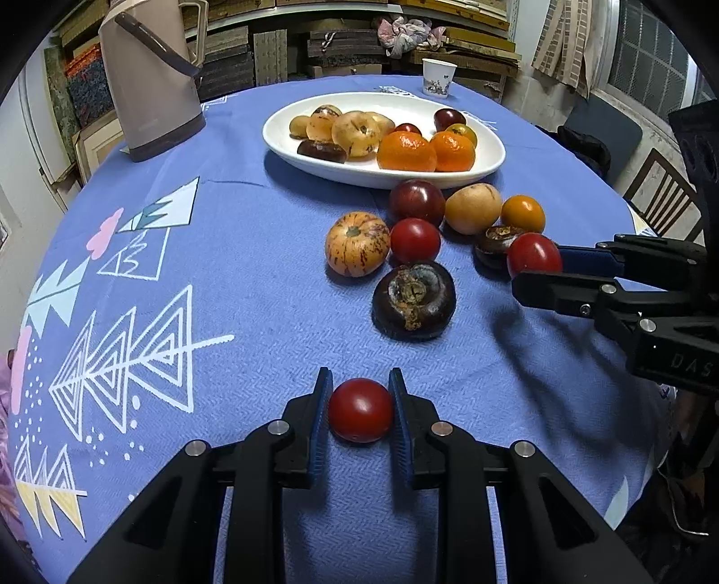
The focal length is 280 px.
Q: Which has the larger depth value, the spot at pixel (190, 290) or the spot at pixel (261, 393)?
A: It's the spot at pixel (190, 290).
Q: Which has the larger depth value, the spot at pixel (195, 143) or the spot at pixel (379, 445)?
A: It's the spot at pixel (195, 143).
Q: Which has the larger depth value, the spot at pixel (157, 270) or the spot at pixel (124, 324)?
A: It's the spot at pixel (157, 270).
